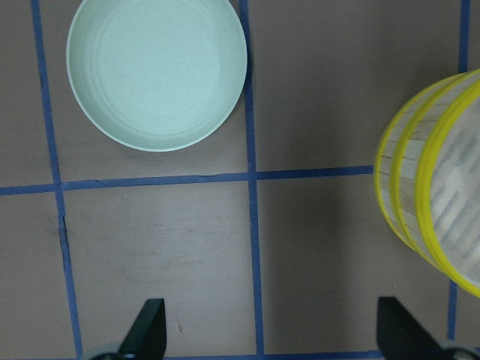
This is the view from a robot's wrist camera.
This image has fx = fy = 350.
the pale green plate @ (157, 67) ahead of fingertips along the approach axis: 26.1 cm
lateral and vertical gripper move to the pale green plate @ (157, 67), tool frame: left by 11.0 cm / up by 16.4 cm
